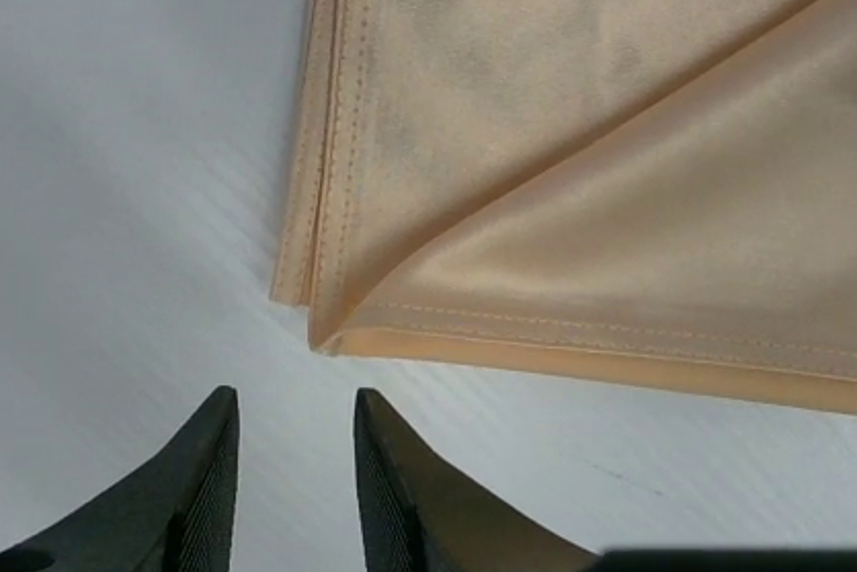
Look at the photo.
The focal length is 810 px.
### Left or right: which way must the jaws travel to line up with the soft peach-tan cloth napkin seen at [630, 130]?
Right.

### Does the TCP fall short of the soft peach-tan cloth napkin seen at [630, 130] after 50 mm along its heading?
Yes.

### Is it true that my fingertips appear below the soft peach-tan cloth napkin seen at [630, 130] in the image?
Yes.

